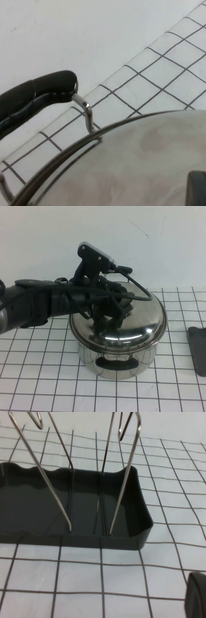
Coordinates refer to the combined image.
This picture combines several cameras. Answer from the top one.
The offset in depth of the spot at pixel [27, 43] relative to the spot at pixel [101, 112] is -9.0 centimeters.
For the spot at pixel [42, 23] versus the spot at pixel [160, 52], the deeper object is the spot at pixel [160, 52].
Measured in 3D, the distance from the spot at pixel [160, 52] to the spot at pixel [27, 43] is 22.9 centimeters.
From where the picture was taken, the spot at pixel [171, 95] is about 43.0 centimeters away.
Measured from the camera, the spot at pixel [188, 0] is 52.0 centimeters away.
